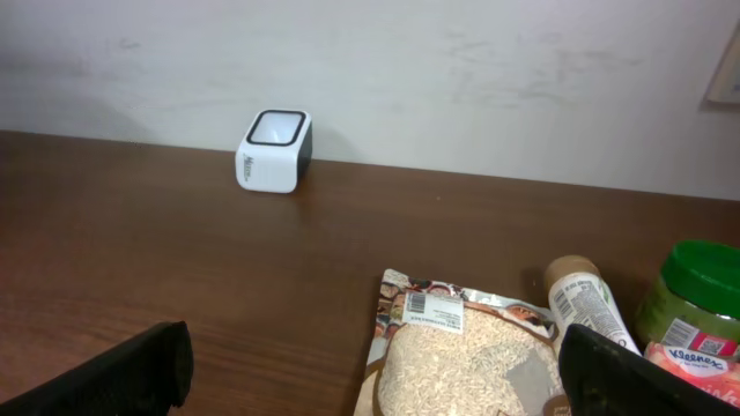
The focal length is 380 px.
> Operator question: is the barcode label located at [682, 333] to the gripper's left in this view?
No
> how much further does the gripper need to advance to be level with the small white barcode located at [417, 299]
Roughly 18.4 cm
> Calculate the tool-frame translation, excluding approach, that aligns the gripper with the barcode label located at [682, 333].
Right: 23.2 cm, down: 12.7 cm
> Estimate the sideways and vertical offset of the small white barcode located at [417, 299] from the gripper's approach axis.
Right: 4.2 cm, down: 13.1 cm
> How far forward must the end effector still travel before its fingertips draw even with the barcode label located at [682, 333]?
Roughly 14.1 cm
